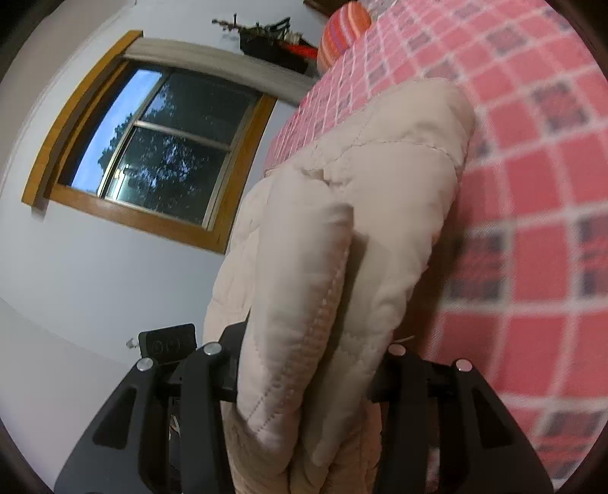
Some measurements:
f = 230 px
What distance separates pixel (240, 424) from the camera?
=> Depth: 65 mm.
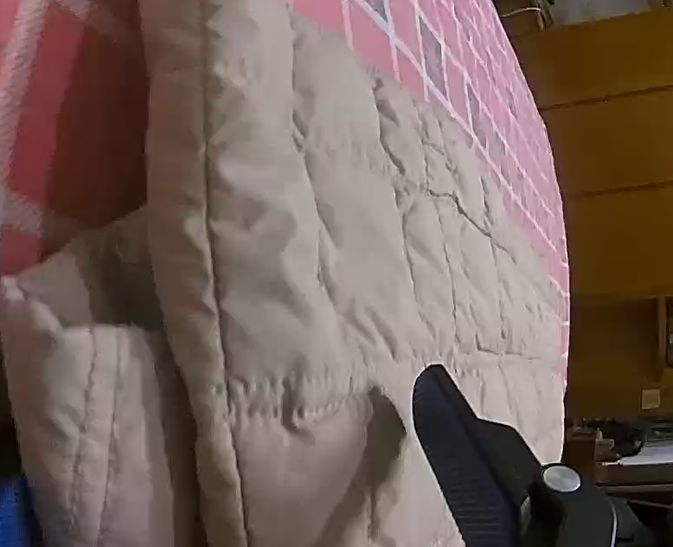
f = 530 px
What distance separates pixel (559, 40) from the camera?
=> Depth: 1895 mm.
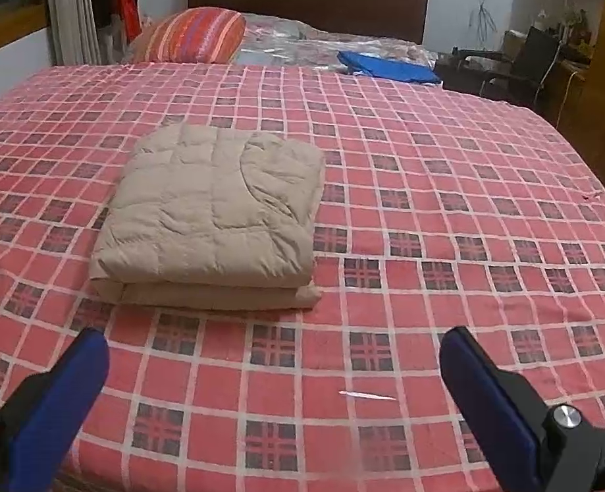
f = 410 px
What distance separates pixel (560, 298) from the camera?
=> Depth: 431 mm.
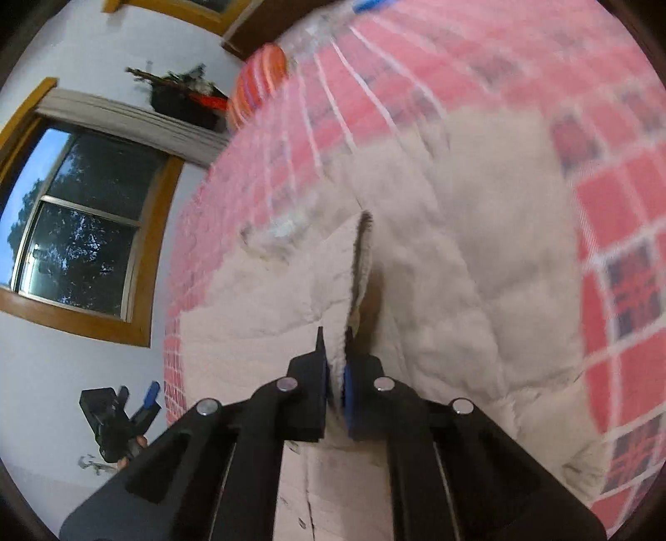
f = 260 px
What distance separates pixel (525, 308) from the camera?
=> Depth: 100 mm.
